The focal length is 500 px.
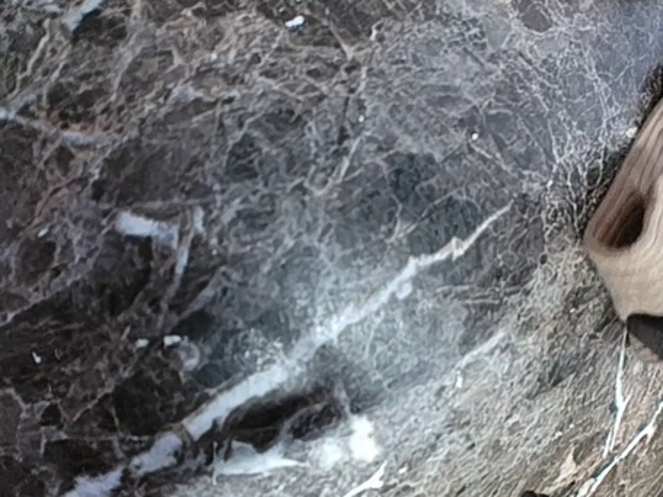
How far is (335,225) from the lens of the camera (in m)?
0.099

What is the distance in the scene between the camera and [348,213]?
100 millimetres

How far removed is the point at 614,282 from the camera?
142 mm

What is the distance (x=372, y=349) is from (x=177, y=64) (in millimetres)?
72

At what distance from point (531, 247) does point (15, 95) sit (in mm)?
126

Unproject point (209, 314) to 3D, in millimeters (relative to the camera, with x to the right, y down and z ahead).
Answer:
(-23, 12, 90)

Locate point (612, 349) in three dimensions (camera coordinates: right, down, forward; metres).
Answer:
(0.109, 0.038, 0.171)

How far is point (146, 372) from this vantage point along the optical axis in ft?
0.283

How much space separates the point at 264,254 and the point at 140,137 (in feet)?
0.103

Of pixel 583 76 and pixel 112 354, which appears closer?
pixel 112 354

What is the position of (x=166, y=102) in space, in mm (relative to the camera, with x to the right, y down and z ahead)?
(-27, -25, 78)

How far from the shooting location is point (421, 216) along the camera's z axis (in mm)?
109

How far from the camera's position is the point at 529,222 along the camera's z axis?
0.128 m

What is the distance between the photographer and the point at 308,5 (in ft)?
0.283

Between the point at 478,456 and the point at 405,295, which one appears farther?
the point at 478,456

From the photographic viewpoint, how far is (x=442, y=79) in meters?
0.105

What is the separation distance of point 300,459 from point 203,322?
1.67 inches

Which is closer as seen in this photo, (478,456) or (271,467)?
(271,467)

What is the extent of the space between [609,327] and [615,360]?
0.069 feet

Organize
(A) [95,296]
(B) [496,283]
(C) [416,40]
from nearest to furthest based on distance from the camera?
1. (A) [95,296]
2. (C) [416,40]
3. (B) [496,283]

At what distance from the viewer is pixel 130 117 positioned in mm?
76

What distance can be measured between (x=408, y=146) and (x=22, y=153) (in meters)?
0.075

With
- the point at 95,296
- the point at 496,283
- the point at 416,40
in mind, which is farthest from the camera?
the point at 496,283
